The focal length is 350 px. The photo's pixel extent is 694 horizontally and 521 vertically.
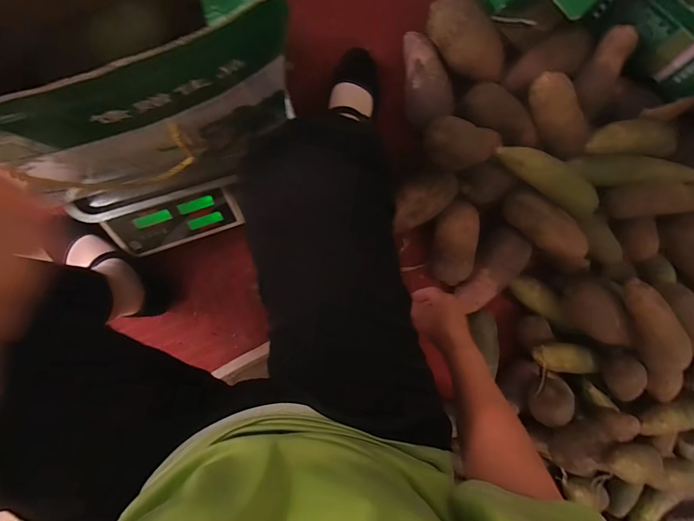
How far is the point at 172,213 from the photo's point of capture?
0.571 meters

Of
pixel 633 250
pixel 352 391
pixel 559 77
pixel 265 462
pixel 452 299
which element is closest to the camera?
pixel 265 462

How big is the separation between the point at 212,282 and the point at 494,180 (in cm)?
54.7

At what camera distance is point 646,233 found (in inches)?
25.12

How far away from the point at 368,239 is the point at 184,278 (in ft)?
1.365

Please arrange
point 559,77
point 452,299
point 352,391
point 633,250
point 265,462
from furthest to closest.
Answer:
point 633,250 > point 559,77 > point 452,299 > point 352,391 > point 265,462

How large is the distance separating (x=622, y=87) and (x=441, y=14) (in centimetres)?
37.2

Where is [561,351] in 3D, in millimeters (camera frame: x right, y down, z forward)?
(393, 167, 646)

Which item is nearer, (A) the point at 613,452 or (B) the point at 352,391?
(B) the point at 352,391

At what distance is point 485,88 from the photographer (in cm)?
61.0

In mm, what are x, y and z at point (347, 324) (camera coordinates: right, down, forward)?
(0, 69, 385)

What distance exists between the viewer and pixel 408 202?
0.613 m

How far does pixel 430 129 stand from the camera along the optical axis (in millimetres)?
582

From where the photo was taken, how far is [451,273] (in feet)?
2.138

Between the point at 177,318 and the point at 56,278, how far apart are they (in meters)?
0.321

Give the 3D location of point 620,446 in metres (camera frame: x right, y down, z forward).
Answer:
(0.485, 0.330, 0.625)

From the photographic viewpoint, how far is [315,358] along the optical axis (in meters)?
0.374

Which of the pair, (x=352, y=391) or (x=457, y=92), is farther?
(x=457, y=92)

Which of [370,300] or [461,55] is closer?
[370,300]

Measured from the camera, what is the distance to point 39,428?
34.2 centimetres

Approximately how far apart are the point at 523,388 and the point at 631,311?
0.234 meters

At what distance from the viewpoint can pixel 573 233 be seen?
0.594 metres

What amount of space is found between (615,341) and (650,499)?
0.441 meters
